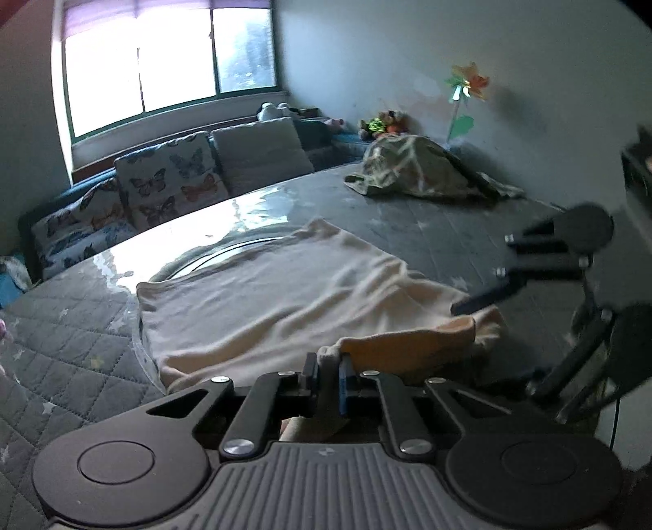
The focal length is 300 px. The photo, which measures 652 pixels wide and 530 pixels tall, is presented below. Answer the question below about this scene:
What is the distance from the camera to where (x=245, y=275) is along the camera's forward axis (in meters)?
0.359

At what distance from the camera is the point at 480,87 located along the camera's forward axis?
1.235 m

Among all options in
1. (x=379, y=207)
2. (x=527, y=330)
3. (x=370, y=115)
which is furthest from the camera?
(x=370, y=115)

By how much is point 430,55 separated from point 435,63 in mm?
66

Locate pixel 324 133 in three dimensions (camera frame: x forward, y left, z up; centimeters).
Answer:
(218.3, 3.3, 121.1)

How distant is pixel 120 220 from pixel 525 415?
6.005ft

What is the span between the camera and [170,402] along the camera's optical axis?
0.076 m

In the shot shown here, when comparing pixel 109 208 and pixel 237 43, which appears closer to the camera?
pixel 109 208

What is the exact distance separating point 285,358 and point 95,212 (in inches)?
67.32

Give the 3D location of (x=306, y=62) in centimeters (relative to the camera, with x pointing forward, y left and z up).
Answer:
(224.2, 20.4, 207.1)

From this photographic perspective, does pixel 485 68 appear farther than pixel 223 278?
Yes

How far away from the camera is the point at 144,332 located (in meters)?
0.281

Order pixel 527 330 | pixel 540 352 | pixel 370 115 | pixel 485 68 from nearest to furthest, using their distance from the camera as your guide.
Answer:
1. pixel 540 352
2. pixel 527 330
3. pixel 485 68
4. pixel 370 115

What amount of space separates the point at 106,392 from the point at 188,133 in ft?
7.995

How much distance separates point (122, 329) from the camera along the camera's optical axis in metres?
0.284

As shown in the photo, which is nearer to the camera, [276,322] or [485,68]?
[276,322]

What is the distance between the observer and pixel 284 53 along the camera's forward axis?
2371 millimetres

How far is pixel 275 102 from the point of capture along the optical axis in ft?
8.524

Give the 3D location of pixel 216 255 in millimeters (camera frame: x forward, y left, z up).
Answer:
(411, 160, 45)

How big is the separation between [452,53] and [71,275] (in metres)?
2.056

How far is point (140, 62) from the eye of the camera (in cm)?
168.3

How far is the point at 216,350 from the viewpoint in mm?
250

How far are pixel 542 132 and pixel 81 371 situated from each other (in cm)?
192.7
